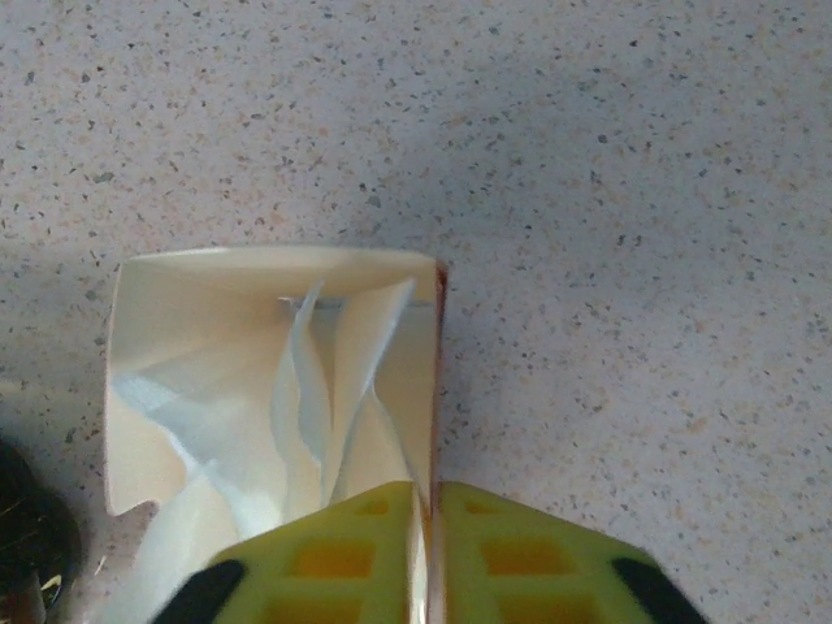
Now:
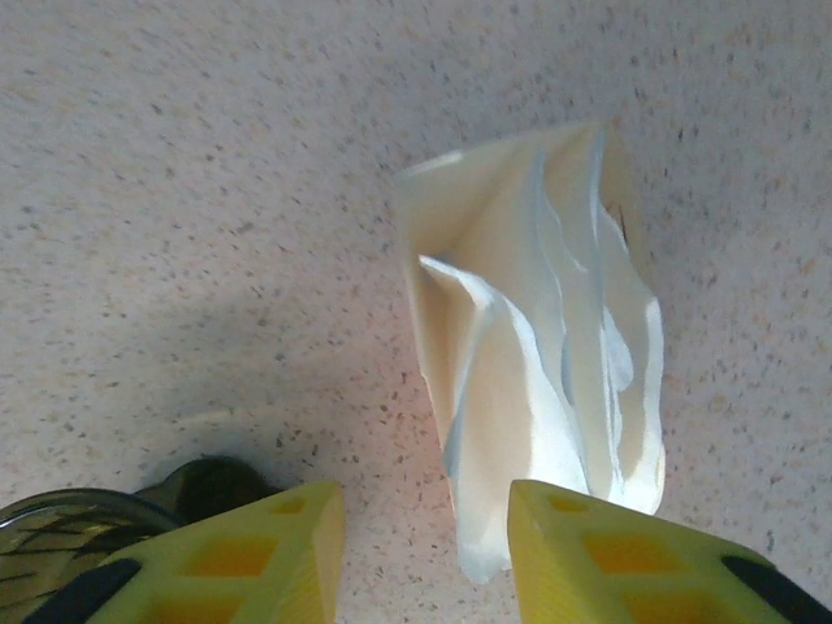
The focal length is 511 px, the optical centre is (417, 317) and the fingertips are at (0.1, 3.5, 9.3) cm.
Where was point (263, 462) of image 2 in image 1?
[44, 454]
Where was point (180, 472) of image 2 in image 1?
out of view
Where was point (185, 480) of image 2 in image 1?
out of view
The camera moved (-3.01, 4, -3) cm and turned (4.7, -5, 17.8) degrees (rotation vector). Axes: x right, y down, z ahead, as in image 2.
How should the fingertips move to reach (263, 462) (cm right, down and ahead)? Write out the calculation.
Match in image 1: (44, 454)
Lens distortion: small
Corrected for the turn = (44, 454) rotated by (-4.7, 5, -17.8) degrees = (160, 591)
Shift in y = 591 - 462 = 129 px
Pixels from centre = 591 - 317 = 274 px
Depth = (focal length * move down - pixels from centre * move ahead) / shift = (511 * 4 - 274 * (-3)) / 129 = (2044 - (-822)) / 129 = 2866 / 129 = 22.2 cm
Right of the camera = (x - centre x) * depth / focal length = (263 - 417) * 22.2 / 511 = -6.7 cm
Down from the camera = (y - centre y) * depth / focal length = (462 - 317) * 22.2 / 511 = 6.3 cm
Offset = (right, down, depth) - fingertips = (-6.7, 6.3, 22.2) - (0.1, 3.5, 9.3) = (-6.8, 2.8, 12.9) cm
Between the fingers? no
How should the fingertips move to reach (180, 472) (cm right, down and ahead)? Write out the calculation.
Match in image 1: out of view, so can't triangulate
Depth by eye ~ 21.5 cm
Right of the camera ~ -10.1 cm
Down from the camera ~ 6.6 cm
Offset = (right, down, depth) - fingertips = (-10.1, 6.6, 21.5) - (0.1, 3.5, 9.3) = (-10.2, 3.1, 12.2) cm
Between the fingers? no
